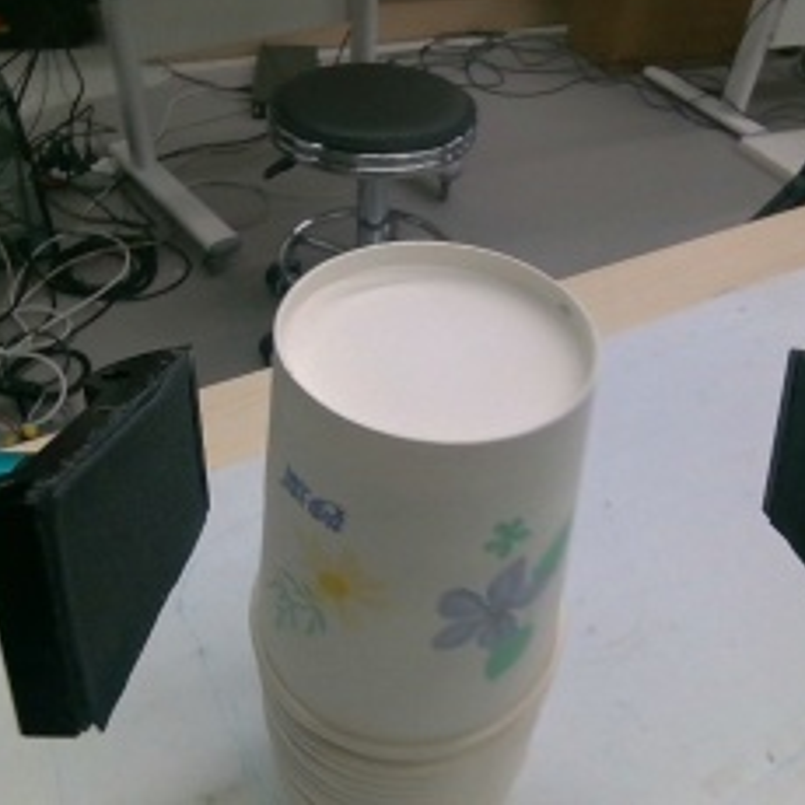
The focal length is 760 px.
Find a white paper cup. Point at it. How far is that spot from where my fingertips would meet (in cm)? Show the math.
Where the fingertips would meet: at (485, 434), depth ≈ 11.4 cm
White paper cup: at (432, 386), depth ≈ 11.5 cm
Ahead = object depth - fingertip depth = 11.5 - 11.4 = 0.1 cm
Right of the fingertips ≈ -0.8 cm
Down from the fingertips ≈ -0.7 cm
Straight-line distance = √(ahead² + right² + down²) = √(0.1² + (-0.8)² + (-0.7)²) = 1.1 cm
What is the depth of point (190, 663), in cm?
26.6
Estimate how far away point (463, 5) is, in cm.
258.9
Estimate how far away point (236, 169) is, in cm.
183.7
